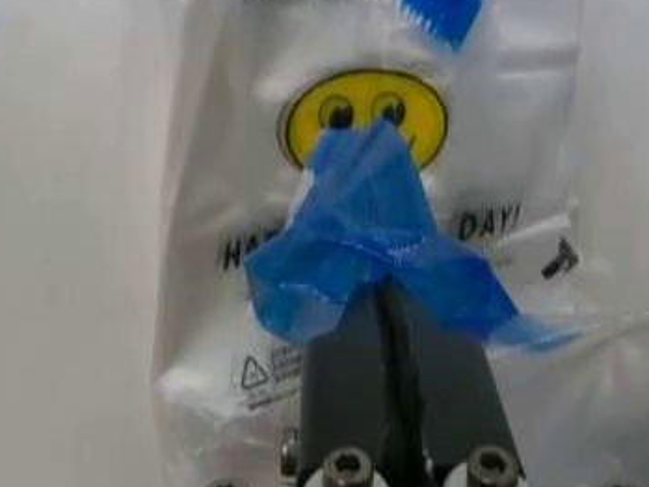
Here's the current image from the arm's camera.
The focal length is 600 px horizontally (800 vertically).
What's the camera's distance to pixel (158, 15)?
14.9 in
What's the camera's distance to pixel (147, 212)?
15.3 in
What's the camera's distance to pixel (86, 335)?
15.0 in
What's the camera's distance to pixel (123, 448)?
15.7 in
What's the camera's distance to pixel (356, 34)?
16.2 in
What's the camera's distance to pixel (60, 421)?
15.0 in
